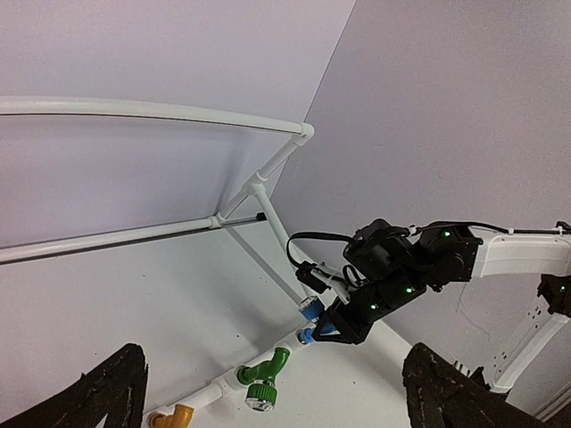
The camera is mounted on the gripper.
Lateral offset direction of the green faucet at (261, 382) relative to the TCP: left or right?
Left.
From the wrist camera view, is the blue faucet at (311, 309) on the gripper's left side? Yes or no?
No.
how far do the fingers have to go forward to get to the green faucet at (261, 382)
15.3cm.
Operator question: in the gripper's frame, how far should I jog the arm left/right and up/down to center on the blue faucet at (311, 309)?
Right 5.3cm, then down 25.7cm.
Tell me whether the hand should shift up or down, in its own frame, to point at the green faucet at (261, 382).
Down.
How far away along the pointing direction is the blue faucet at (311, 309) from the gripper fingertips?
28.7cm.
